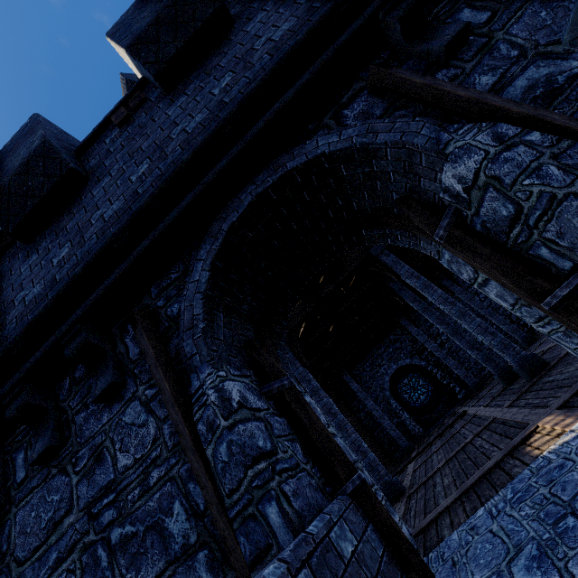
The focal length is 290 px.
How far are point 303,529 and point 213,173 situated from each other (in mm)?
3259

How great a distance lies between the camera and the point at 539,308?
3.13m

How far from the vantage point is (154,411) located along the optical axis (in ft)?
9.47

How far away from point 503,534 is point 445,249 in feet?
9.56

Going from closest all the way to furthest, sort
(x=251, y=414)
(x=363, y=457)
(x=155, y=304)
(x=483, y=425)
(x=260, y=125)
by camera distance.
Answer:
(x=251, y=414), (x=260, y=125), (x=155, y=304), (x=483, y=425), (x=363, y=457)

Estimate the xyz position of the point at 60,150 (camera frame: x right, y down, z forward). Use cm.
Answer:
(-323, -196, 409)

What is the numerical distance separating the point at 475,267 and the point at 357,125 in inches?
86.6

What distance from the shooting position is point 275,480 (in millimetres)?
2119

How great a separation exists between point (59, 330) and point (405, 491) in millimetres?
8200

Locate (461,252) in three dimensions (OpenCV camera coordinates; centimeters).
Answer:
(186, -39, 311)

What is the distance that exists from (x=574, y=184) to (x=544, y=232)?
1.57 feet

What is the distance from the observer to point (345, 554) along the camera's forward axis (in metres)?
1.87

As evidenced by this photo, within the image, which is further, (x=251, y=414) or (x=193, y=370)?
(x=193, y=370)

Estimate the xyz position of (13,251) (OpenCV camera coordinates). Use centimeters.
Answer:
(-420, -57, 440)

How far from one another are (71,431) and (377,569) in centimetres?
333

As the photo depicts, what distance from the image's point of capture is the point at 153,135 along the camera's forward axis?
12.7 feet

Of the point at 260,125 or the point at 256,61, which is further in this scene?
the point at 256,61

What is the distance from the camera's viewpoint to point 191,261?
343 cm

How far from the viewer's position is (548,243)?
7.69 ft

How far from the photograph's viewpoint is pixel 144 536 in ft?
8.12

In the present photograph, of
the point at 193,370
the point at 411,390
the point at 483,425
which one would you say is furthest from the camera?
the point at 411,390

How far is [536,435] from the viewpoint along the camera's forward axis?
12.4 feet

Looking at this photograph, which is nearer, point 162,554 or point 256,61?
point 162,554
